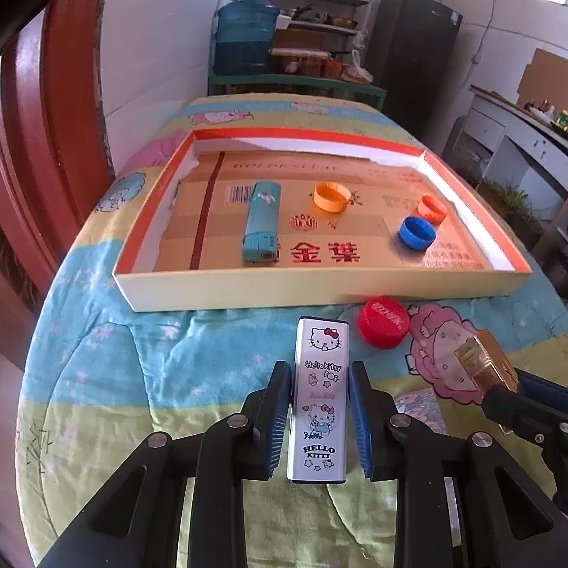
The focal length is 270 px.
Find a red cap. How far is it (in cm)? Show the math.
Position in the image: (383, 318)
Opposite edges: (362, 309), (404, 337)
Apparent size = sqrt((404 - 362)**2 + (337 - 309)**2) = 50 px
Real size ~ 2.9 cm
Depth = focal length * real size / apparent size = 270 * 2.9 / 50 = 15.7 cm
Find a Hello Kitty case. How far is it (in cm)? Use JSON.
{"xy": [317, 417], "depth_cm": 11.0}
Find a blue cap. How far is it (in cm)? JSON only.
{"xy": [417, 233], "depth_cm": 21.7}
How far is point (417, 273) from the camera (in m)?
0.150
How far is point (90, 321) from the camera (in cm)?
12.2
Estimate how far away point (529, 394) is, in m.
0.111
